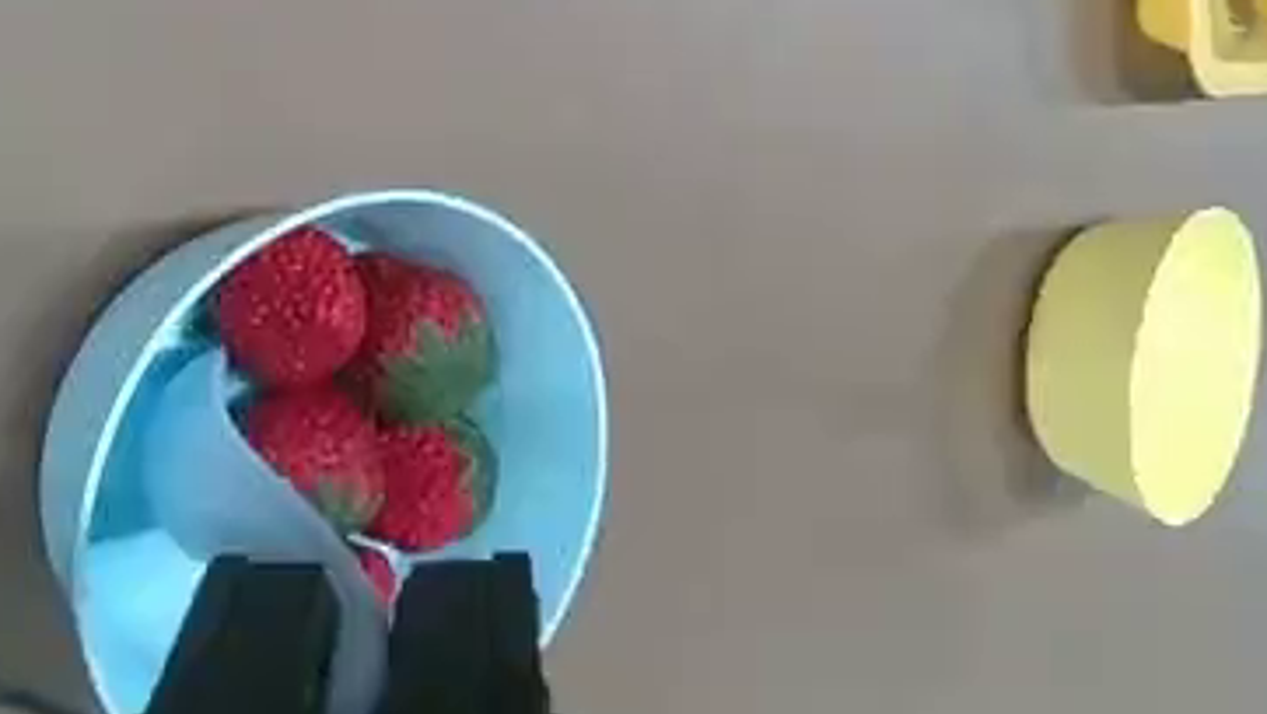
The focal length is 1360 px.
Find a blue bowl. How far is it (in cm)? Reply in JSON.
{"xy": [131, 582], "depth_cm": 23.6}
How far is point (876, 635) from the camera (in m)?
0.463
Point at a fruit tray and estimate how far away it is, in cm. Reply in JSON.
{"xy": [1195, 8], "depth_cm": 50.5}
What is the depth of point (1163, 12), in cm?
52.2
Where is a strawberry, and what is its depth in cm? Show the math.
Position in the image: (425, 358)
Endpoints: (418, 423), (428, 266)
Size in the image = sqrt((428 - 418)**2 + (423 - 266)**2) = 157 px
Real size ~ 3.2 cm
Distance from the camera = focal length * real size / size in the image = 1360 * 3.2 / 157 = 27.7 cm
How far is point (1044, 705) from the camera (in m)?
0.553
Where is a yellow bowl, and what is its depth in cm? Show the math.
Position in the image: (1149, 306)
Endpoints: (1144, 222), (1144, 512)
Size in the image = 512 - 222 = 290 px
Real size ~ 10.3 cm
Distance from the camera = focal length * real size / size in the image = 1360 * 10.3 / 290 = 48.3 cm
